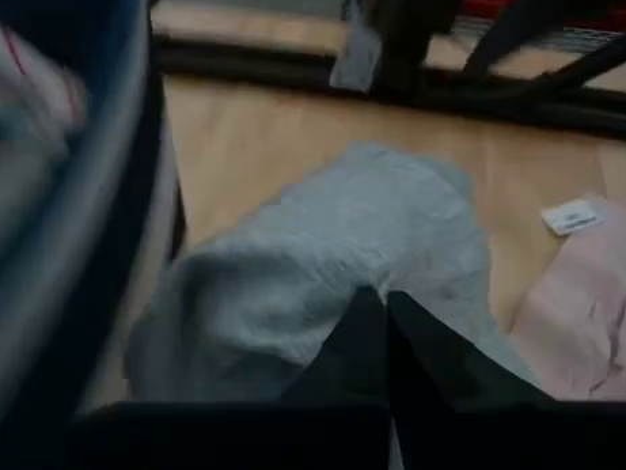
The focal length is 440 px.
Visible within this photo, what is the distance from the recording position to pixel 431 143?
48.2cm

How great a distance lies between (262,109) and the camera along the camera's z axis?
0.533 meters

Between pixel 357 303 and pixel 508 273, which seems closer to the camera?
pixel 357 303

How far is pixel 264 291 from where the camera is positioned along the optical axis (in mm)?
127

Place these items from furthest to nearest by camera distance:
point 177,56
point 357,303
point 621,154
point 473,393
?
point 177,56 > point 621,154 > point 357,303 > point 473,393

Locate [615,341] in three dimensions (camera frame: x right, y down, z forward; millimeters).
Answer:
(240, 85, 327)

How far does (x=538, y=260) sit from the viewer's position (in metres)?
0.379

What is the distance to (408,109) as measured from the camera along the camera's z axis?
52.2 cm

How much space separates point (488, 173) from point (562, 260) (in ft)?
0.397

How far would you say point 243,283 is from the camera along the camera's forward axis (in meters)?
0.130

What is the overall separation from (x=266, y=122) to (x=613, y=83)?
1.424ft

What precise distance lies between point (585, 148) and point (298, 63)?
1.185ft

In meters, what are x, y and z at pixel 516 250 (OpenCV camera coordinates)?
(0.186, 0.014, 0.387)

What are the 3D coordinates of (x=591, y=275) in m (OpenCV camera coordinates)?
(0.245, 0.035, 0.365)

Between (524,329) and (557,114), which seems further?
(557,114)

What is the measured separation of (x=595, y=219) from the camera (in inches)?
15.79

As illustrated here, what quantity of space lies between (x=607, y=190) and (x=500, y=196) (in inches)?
4.48

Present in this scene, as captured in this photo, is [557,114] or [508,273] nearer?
[508,273]

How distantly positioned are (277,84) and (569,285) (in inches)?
15.96

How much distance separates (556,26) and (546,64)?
0.436m

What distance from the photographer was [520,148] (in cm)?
47.0

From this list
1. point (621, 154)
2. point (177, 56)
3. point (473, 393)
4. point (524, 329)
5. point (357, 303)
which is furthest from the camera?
point (177, 56)

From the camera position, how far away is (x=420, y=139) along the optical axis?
1.600ft
